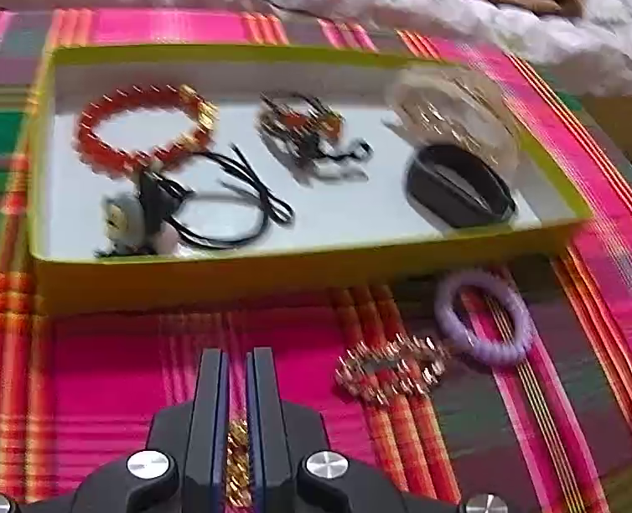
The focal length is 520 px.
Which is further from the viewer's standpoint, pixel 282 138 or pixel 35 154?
pixel 282 138

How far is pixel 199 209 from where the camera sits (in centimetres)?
22.7

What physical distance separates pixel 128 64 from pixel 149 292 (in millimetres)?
147

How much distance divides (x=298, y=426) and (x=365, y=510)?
0.083 ft

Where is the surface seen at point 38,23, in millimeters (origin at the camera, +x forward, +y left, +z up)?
(301, 194, 166)

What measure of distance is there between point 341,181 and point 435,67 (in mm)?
110

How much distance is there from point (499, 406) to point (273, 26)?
31.5 cm

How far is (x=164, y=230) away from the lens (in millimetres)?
196

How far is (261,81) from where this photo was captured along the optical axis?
0.967 ft

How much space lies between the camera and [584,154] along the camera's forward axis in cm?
38.6

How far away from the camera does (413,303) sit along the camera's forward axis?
23.1 cm

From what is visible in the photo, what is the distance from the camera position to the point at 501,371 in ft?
0.719

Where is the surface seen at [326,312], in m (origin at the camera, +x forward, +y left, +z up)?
(0.214, -0.005, -0.023)

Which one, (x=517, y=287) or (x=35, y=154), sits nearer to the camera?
(x=35, y=154)

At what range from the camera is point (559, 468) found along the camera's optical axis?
0.636ft

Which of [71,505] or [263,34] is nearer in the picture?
[71,505]

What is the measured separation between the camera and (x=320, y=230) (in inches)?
9.46
